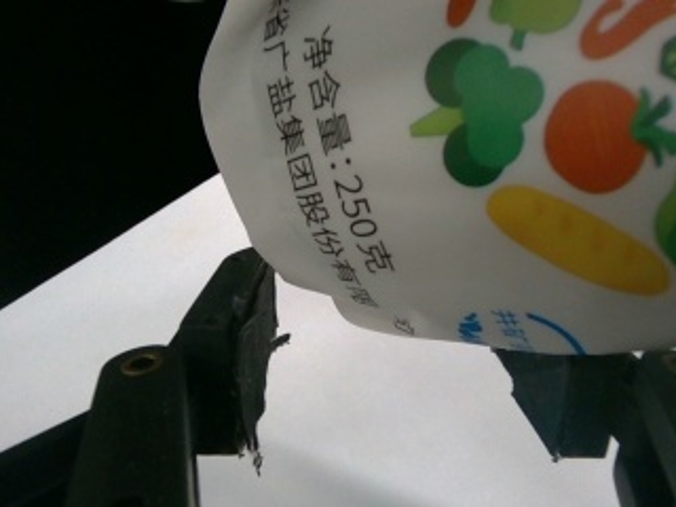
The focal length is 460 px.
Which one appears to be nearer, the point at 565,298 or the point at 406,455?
the point at 565,298

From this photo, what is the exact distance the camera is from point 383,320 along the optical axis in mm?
96

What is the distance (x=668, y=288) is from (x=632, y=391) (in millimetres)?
17

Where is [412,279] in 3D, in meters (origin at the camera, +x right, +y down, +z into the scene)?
(0.014, 0.005, 0.085)

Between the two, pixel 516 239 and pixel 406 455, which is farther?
pixel 406 455

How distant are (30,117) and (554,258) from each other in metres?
0.828

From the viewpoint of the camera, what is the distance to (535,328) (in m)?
0.063

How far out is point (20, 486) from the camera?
0.193 ft

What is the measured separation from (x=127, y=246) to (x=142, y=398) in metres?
0.385

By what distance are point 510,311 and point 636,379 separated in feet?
0.074

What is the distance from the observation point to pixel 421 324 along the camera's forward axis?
0.250 ft

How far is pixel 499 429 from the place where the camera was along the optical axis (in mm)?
170

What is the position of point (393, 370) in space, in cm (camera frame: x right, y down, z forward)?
(2.5, 5.3, 20.8)

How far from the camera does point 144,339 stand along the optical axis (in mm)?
282

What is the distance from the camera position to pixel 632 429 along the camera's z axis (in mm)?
69

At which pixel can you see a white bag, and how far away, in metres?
(531, 159), 0.052 metres

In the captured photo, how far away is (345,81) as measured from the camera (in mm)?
62

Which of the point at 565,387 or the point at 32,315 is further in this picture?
the point at 32,315
